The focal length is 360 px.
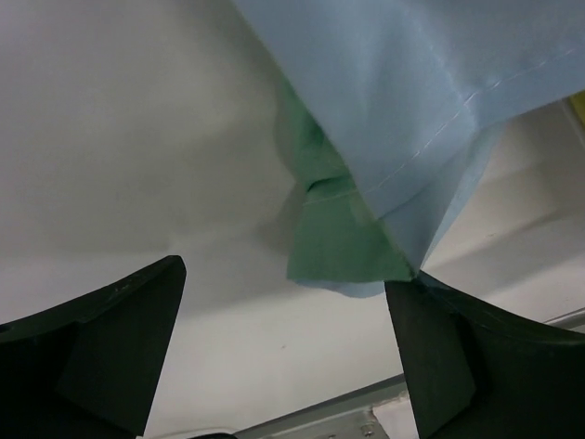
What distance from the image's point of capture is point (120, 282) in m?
0.113

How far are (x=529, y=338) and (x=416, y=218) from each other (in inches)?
2.33

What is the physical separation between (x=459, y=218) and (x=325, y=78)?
10.2 cm

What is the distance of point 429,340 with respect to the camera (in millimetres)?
99

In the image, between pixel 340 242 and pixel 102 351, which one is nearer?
pixel 102 351

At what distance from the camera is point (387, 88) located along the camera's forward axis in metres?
0.103

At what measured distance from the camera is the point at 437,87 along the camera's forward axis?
0.102m

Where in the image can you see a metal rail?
(369, 406)

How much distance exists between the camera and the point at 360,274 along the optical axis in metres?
0.127

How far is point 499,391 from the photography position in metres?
0.065

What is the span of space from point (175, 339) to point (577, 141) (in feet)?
0.695

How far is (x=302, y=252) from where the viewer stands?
14.1 cm

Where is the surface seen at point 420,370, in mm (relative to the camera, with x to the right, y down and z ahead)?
(38, 45, 107)

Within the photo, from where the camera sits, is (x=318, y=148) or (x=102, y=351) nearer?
(x=102, y=351)

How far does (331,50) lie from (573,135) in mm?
117

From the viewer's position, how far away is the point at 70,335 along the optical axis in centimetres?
7.8

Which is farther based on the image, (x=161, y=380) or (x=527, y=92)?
(x=161, y=380)

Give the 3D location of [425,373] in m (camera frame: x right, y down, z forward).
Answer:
(0.038, 0.044, 0.102)
